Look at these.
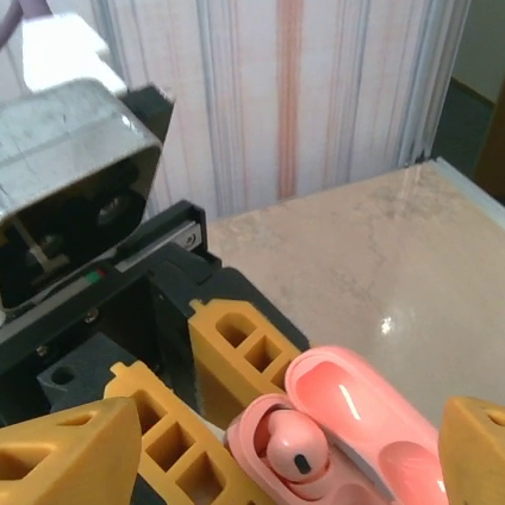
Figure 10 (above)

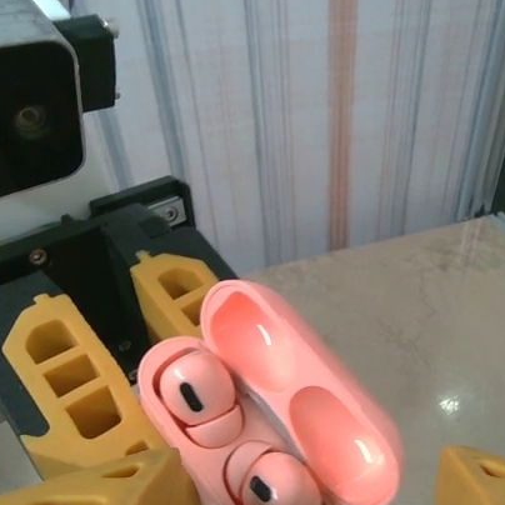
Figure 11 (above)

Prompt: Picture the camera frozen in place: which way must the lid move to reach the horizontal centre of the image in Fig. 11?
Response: Left.

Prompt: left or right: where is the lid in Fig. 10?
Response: Right.

